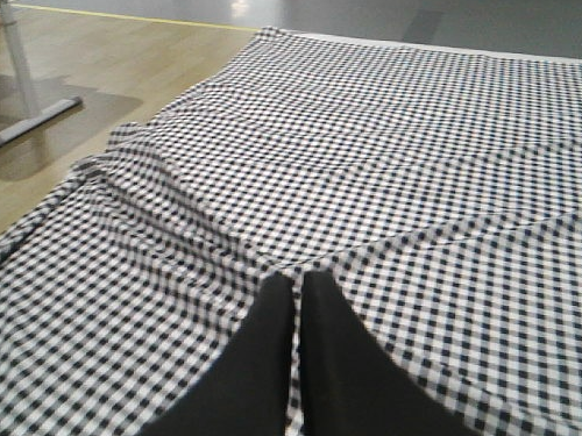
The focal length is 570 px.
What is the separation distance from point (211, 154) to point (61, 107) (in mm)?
1689

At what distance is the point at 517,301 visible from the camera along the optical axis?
0.742 metres

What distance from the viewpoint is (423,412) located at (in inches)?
2.87

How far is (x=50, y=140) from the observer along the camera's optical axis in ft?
7.532

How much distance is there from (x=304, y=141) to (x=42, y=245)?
0.510 metres

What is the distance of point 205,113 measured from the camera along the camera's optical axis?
1243 millimetres

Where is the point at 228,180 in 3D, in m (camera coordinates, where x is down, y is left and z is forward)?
(-0.065, 0.109, 1.008)

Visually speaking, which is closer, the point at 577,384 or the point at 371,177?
the point at 577,384

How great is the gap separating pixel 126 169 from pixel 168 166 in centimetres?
8.2

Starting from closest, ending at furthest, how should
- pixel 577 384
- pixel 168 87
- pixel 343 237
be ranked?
pixel 577 384
pixel 343 237
pixel 168 87

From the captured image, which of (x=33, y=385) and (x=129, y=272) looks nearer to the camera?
(x=33, y=385)

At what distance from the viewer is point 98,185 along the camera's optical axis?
995mm

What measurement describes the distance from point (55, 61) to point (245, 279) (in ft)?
9.171

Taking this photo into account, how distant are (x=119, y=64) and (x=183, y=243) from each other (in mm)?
2453

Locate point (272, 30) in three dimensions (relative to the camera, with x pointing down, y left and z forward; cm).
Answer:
(-55.3, 5.3, 166.6)

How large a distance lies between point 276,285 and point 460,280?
69.3 centimetres

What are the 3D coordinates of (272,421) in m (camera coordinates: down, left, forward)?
(0.024, 0.002, 0.071)

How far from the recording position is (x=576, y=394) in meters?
0.627

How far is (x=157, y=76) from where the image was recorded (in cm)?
283.2

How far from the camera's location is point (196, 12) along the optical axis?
385.7 centimetres

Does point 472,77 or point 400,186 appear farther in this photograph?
point 472,77

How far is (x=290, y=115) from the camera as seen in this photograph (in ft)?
4.004

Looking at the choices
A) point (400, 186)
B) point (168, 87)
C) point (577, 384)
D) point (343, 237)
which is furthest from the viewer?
point (168, 87)
